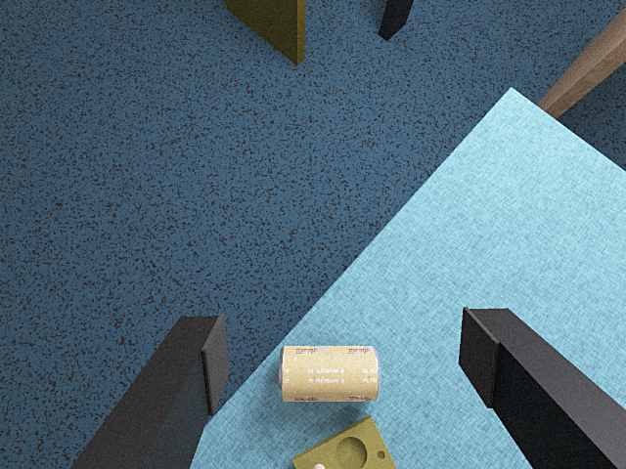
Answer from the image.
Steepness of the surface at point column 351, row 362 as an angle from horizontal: 28°
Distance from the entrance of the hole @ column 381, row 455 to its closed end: 0.5 centimeters
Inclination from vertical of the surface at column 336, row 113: 90°
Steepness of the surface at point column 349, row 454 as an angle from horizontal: 0°
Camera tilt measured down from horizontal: 75°
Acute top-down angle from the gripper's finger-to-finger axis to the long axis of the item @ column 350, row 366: 2°
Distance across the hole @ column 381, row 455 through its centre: 1.0 centimeters
